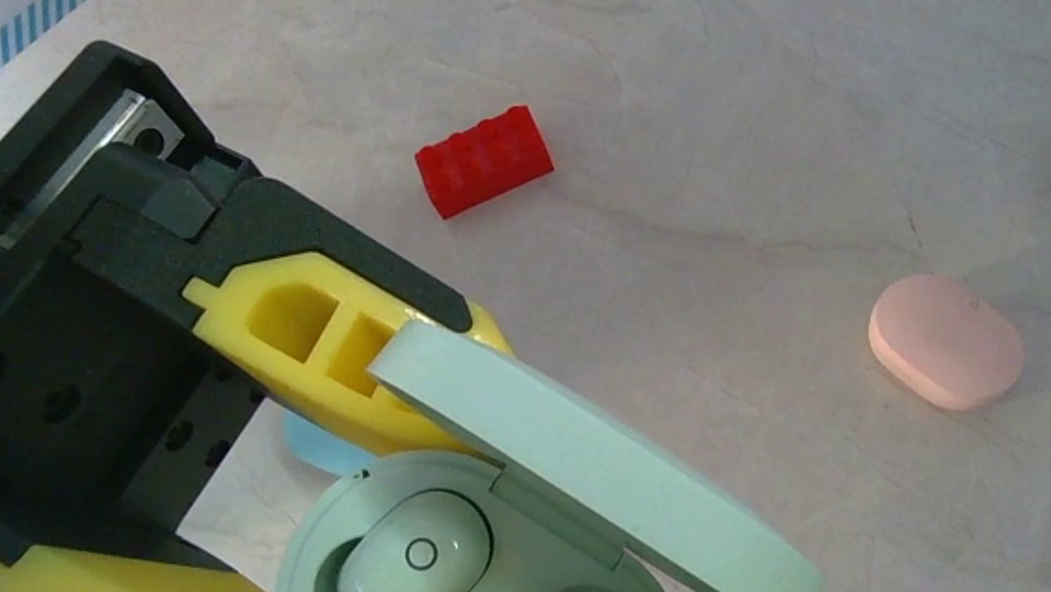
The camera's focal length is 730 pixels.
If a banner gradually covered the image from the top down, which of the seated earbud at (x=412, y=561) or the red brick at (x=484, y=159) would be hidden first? the red brick
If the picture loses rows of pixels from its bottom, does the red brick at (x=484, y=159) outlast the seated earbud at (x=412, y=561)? yes
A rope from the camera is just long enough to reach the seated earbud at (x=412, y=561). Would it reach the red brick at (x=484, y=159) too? no
